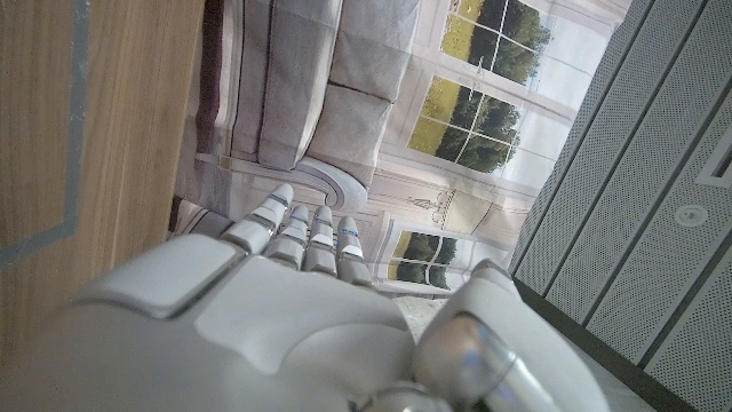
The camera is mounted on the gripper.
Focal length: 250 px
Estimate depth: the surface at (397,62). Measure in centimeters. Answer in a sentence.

The surface at (397,62) sits 53.4 cm from the camera.

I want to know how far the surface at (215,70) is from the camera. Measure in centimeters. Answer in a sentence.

The estimated depth of the surface at (215,70) from the camera is 50.7 cm.

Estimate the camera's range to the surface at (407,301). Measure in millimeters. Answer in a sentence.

From where the picture was taken, the surface at (407,301) is about 734 mm away.

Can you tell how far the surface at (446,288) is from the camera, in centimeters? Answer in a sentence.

Along the camera's viewing axis, the surface at (446,288) is 77.5 cm out.

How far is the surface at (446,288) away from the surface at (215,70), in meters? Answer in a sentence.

The real-world distance between the surface at (446,288) and the surface at (215,70) is approximately 0.770 m.

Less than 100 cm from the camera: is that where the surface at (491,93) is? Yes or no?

yes

